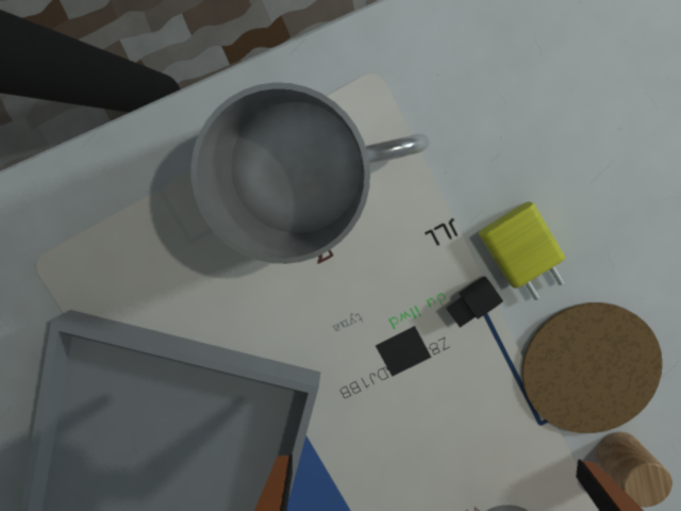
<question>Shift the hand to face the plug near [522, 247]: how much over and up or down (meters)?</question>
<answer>0.095 meters right and 0.011 meters up</answer>
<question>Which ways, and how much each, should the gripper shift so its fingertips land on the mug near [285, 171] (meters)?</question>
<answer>0.061 meters left, 0.059 meters up and 0.246 meters forward</answer>
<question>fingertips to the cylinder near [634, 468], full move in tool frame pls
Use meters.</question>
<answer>0.169 meters right, 0.132 meters down and 0.206 meters forward</answer>
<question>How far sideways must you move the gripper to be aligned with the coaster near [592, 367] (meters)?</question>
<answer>0.152 meters right</answer>
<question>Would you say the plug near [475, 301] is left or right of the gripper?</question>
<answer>right</answer>
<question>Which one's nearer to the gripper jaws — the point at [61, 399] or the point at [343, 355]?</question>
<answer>the point at [343, 355]</answer>
